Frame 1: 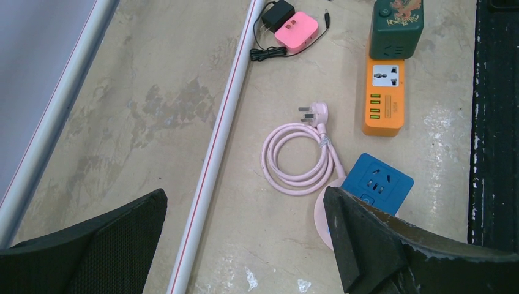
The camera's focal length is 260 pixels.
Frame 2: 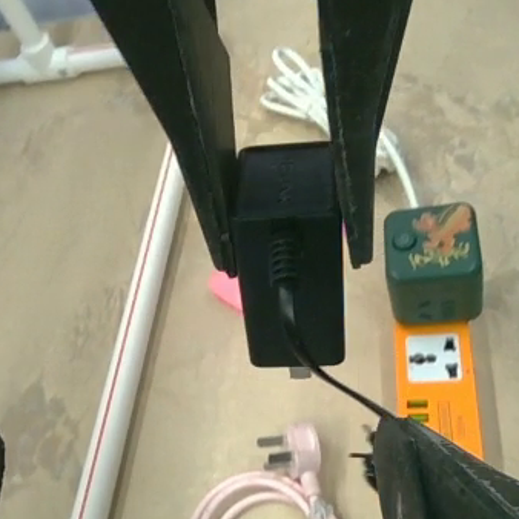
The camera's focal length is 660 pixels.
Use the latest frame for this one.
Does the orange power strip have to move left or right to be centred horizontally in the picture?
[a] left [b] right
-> a
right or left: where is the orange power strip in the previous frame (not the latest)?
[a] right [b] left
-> a
